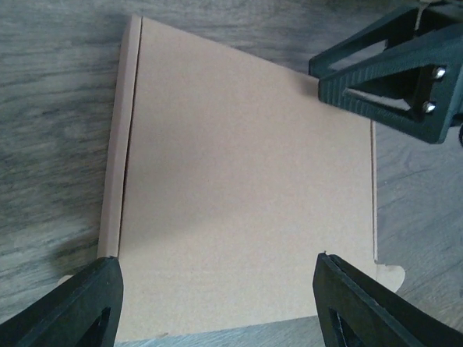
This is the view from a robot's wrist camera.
The box near (240, 177) lies ahead of the gripper tips, along the gripper axis, by 8.5 cm.
Lining my fingers up with the box near (240, 177) takes a sideways move of 1.3 cm right.
